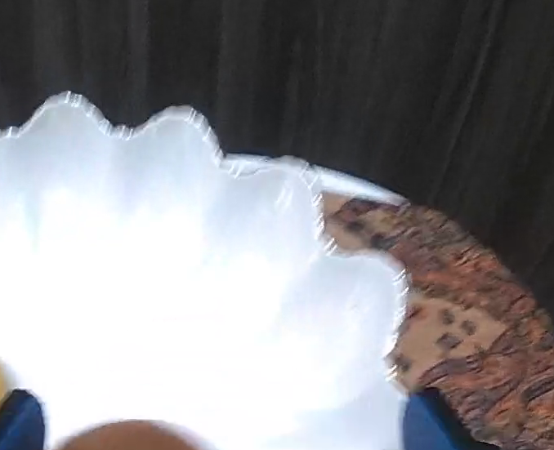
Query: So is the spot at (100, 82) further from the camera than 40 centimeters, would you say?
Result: Yes.
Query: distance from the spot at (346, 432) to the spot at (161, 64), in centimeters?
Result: 53.7 centimeters
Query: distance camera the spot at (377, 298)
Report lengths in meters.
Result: About 0.173 meters.
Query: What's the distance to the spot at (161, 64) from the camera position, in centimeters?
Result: Roughly 59.0 centimeters.
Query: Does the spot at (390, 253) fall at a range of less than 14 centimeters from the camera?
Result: No.
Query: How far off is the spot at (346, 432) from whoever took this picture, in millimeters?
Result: Around 154 millimeters.
